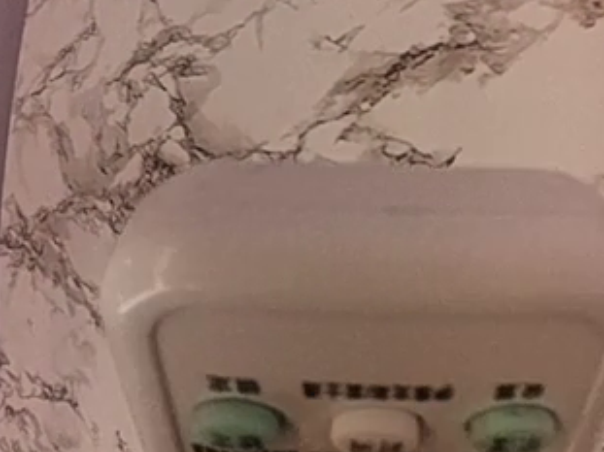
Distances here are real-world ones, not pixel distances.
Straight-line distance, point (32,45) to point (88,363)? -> 12.9 in.
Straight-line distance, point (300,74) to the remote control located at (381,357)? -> 12.8 in.
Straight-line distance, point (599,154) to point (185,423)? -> 9.2 in.
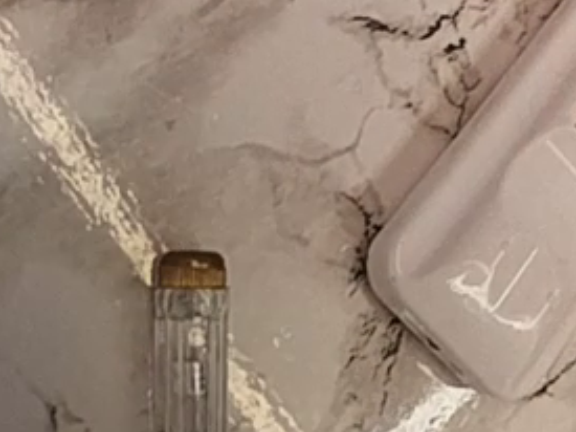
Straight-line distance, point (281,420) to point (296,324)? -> 0.8 in.
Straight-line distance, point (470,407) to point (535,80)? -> 3.0 in.
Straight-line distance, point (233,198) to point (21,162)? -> 1.7 in.
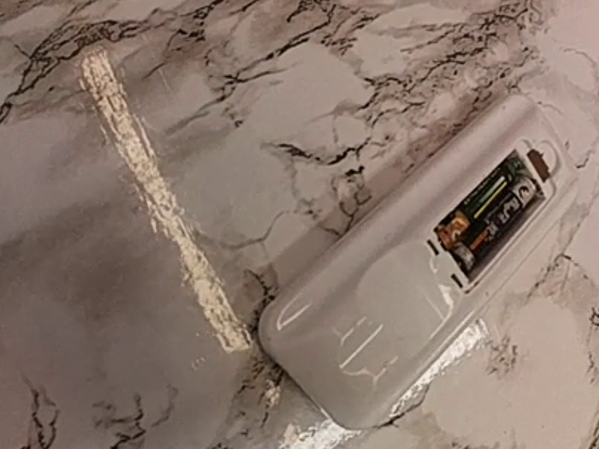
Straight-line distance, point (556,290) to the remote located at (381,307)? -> 3.7 in.
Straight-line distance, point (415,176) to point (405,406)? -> 3.1 in.
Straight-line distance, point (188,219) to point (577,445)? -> 7.5 in.
